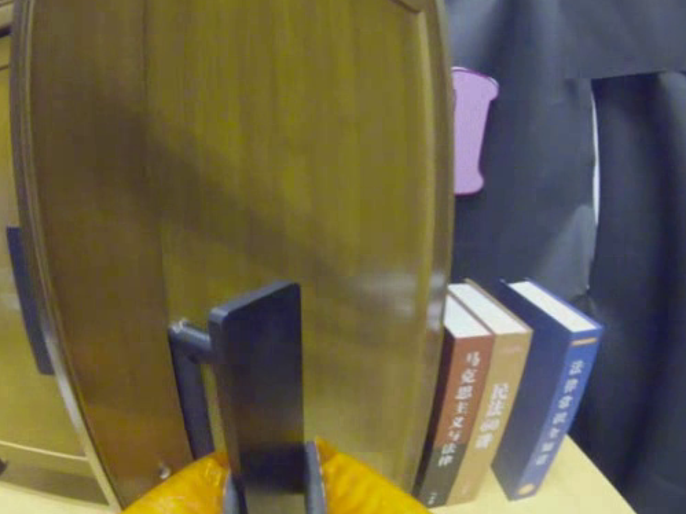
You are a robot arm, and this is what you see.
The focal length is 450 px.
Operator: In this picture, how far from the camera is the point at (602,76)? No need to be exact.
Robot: around 766 mm
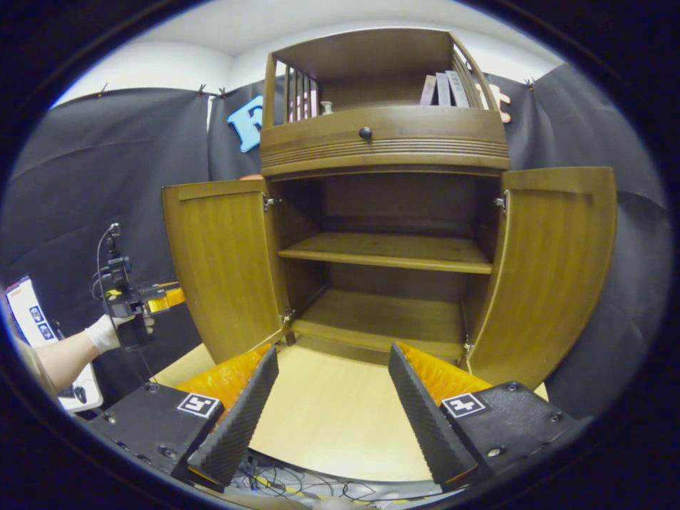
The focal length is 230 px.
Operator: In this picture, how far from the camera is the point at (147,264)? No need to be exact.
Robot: around 862 mm
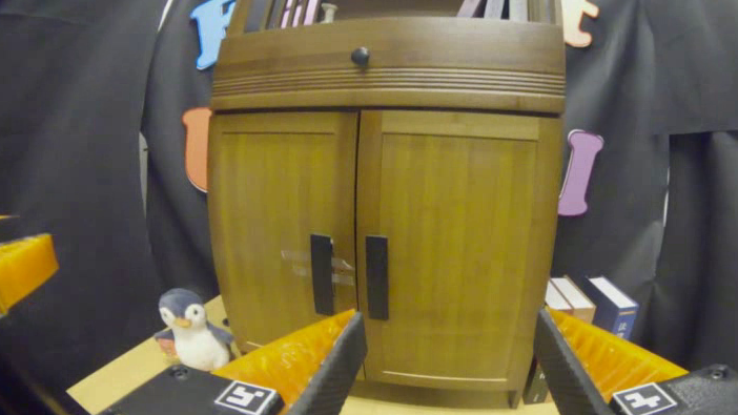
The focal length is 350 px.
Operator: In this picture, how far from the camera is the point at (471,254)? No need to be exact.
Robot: around 444 mm
